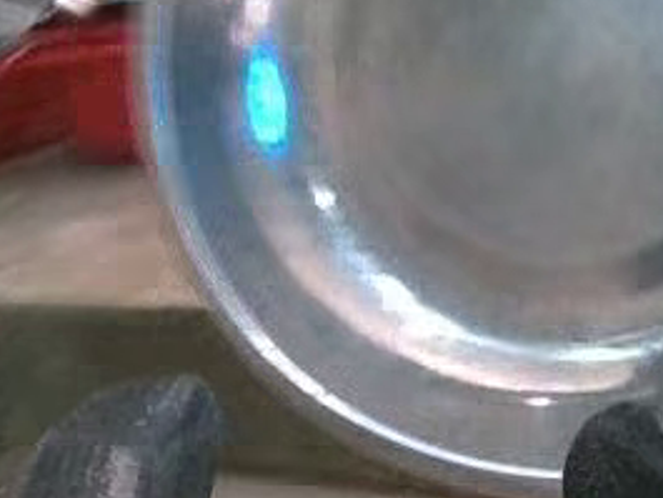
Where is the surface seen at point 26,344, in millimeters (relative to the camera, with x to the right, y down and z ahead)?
(-140, 44, 462)

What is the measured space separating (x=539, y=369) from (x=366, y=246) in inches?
1.89

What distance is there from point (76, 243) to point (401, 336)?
372mm

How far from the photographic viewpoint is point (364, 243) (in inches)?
9.03

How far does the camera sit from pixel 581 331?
0.693 feet

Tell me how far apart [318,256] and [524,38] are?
0.064 metres

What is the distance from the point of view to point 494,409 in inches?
7.85

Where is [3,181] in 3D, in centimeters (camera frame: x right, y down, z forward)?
(-26.3, -5.3, 81.8)

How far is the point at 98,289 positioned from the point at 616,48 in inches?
11.77

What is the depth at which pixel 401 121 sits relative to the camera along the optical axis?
23.3 centimetres

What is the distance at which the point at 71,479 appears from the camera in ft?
0.238

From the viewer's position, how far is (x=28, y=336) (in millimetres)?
459

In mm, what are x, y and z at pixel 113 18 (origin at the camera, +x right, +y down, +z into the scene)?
(-158, -166, 749)

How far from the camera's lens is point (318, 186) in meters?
0.233

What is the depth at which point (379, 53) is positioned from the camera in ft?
0.770

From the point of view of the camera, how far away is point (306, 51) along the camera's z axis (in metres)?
0.237

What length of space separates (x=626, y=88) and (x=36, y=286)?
1.103ft

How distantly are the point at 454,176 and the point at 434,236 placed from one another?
0.014m
